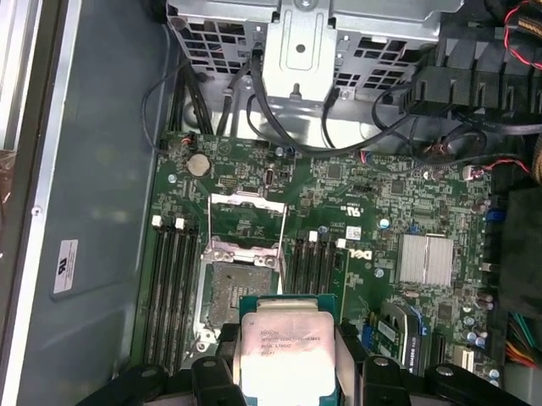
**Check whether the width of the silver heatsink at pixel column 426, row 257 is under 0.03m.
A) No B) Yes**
A

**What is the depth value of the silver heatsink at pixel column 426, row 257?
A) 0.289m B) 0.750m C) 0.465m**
A

